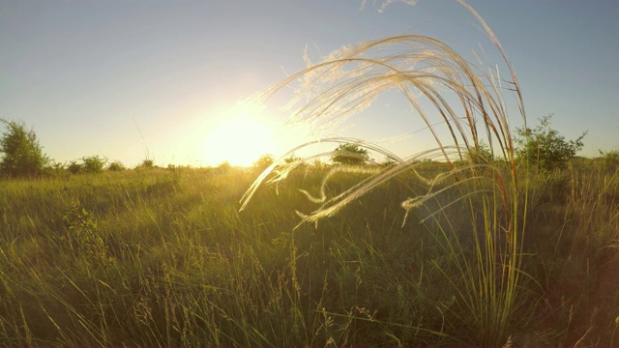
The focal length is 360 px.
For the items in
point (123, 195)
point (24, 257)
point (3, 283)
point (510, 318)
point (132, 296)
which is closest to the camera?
point (510, 318)

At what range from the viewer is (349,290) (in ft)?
8.10

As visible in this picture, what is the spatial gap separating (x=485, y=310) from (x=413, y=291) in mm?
554

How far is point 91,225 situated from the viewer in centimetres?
347

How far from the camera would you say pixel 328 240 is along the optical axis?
335 cm

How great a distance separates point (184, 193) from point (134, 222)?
1.82 m

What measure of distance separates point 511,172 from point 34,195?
27.1 ft

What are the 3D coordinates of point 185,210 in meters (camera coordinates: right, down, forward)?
(-1.61, 0.47, 4.70)

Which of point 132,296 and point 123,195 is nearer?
point 132,296

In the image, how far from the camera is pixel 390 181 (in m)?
5.24

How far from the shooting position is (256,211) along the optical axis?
14.2 ft

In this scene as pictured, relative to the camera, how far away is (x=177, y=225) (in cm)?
423

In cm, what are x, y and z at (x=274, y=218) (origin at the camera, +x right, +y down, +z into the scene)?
(-40, 51, 409)

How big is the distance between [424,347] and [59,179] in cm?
1273

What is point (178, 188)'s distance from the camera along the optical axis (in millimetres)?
7098

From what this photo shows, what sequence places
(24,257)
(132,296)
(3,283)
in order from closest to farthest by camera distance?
(132,296)
(3,283)
(24,257)

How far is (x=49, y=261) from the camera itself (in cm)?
366

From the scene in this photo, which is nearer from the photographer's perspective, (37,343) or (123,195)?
(37,343)

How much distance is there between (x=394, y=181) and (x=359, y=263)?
2.72 meters

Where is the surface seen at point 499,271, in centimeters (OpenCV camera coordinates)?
(141, 72, 269)

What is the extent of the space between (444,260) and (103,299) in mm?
2617

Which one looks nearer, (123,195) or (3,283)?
(3,283)

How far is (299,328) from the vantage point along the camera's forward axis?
7.07ft
